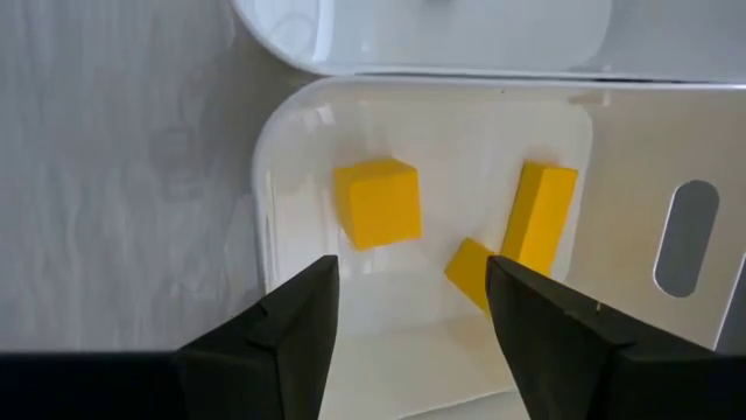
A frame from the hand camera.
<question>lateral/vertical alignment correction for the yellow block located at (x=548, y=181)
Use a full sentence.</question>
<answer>The sideways and vertical offset from the gripper's axis to the yellow block located at (x=548, y=181) is 8.1 cm right and 0.1 cm up.</answer>
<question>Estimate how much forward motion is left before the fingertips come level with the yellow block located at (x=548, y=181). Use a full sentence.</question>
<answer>The remaining forward travel before the fingers are even with the yellow block located at (x=548, y=181) is 9.4 cm.</answer>
